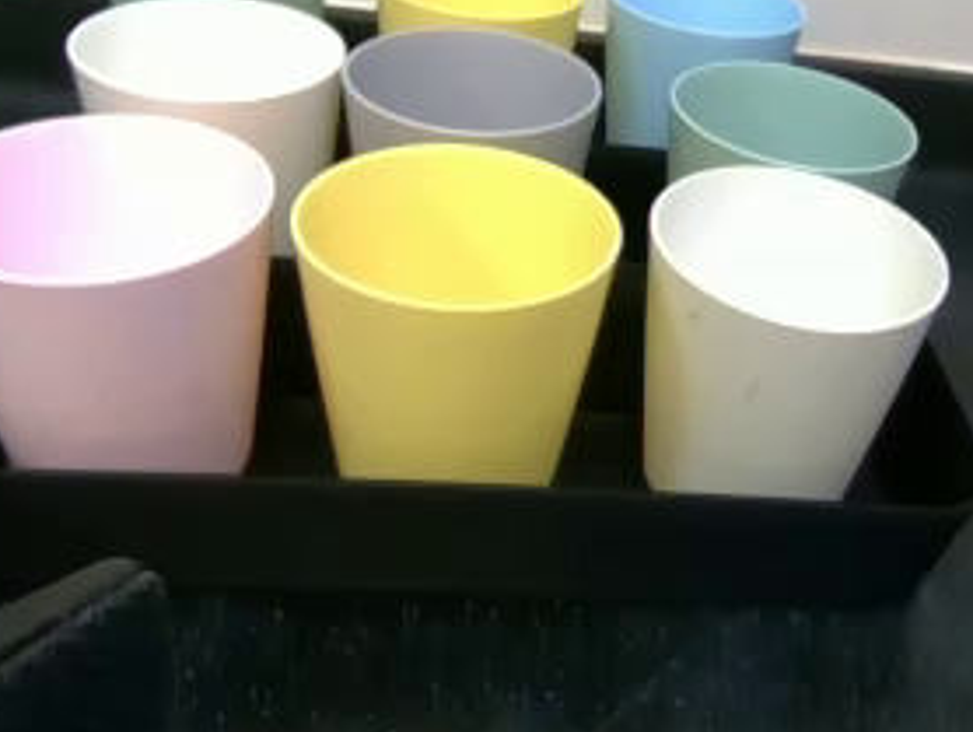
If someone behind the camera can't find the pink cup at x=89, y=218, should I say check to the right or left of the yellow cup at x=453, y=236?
left
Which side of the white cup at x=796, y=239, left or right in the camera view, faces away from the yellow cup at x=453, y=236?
right
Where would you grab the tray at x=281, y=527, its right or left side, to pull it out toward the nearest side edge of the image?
left
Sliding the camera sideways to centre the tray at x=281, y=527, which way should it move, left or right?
left
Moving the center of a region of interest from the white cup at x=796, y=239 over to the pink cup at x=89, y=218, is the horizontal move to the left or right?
left
